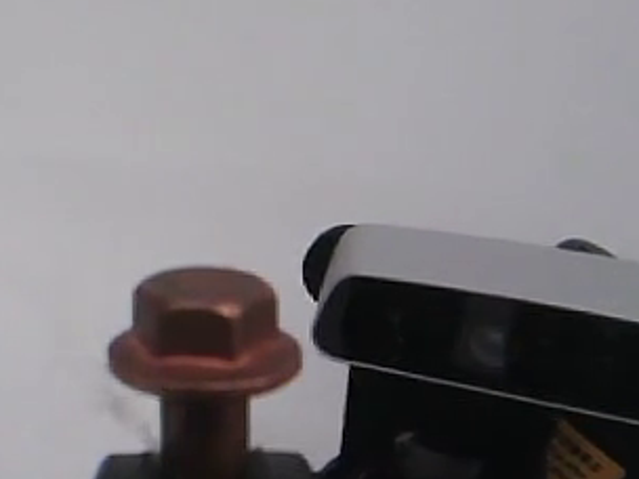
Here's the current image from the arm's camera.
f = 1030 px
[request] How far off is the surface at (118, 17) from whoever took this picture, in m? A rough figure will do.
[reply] About 0.66 metres from the camera.
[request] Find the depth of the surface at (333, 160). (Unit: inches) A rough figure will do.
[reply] That's 27 inches.
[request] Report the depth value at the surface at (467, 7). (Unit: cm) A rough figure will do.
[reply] I'd estimate 64 centimetres.
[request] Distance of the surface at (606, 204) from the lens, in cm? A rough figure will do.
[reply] That's 67 centimetres.
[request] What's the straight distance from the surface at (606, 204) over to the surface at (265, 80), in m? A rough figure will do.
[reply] My estimate is 0.22 metres.
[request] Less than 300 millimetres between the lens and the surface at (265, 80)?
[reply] No.
